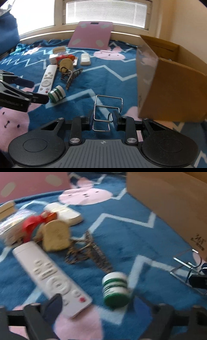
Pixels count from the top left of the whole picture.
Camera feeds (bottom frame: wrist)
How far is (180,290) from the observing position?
20.7cm

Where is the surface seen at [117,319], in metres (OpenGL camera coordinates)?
(0.016, -0.073, -0.174)

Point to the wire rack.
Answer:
[183, 263]

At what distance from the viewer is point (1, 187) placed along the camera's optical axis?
0.41 meters

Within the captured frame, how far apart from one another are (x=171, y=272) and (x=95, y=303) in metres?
0.12

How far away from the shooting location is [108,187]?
50.4 cm

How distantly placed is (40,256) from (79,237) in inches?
3.42

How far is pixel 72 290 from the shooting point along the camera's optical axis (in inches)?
7.62

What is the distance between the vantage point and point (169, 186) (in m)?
0.29

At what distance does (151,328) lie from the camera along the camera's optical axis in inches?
2.80

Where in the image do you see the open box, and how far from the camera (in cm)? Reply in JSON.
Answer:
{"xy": [179, 202], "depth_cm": 28.1}

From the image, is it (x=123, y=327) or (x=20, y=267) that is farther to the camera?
(x=20, y=267)

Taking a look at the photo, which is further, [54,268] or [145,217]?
[145,217]

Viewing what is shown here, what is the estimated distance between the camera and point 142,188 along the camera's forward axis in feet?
1.28

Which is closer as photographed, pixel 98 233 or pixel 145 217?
pixel 98 233

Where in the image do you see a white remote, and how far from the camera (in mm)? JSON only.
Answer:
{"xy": [51, 276], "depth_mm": 204}

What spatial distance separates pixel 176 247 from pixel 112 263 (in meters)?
0.13

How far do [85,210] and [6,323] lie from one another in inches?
13.00

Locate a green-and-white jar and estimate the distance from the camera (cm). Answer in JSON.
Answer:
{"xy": [115, 291], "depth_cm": 17.4}

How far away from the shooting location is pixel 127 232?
30.7cm

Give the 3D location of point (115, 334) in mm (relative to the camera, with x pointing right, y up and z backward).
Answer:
(13, -85, -160)
